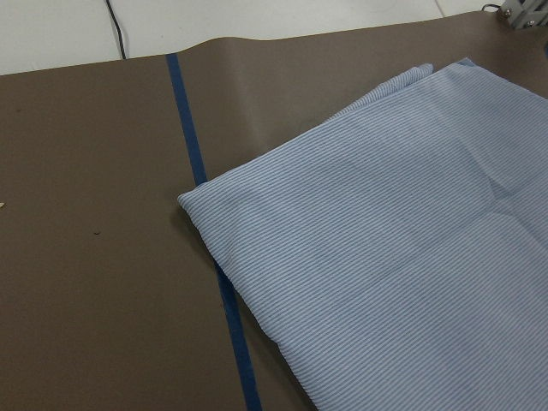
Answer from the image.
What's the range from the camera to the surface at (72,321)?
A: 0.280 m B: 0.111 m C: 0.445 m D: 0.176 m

A

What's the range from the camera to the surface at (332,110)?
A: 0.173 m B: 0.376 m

B

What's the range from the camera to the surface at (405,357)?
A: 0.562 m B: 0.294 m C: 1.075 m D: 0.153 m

B

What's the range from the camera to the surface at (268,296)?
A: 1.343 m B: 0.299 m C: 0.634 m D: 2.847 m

B

